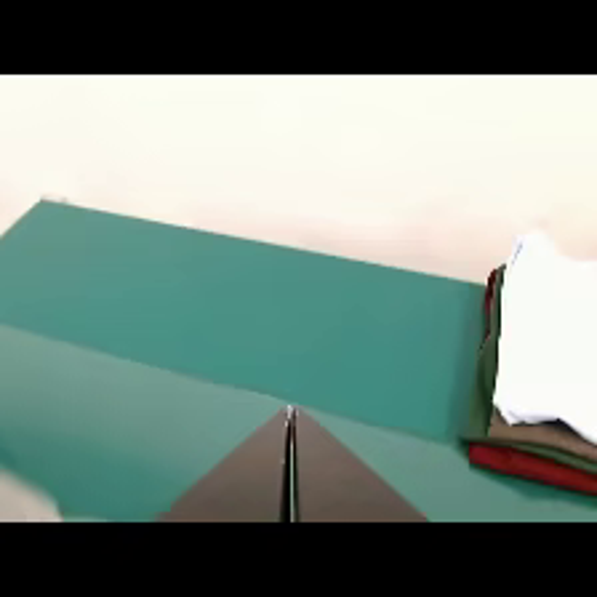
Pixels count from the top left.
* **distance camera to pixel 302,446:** 14.2 centimeters
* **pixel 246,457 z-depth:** 13.6 centimeters
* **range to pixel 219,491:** 11.7 centimeters
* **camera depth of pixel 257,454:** 13.6 centimeters
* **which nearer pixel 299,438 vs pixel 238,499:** Pixel 238,499
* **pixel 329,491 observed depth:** 11.5 centimeters
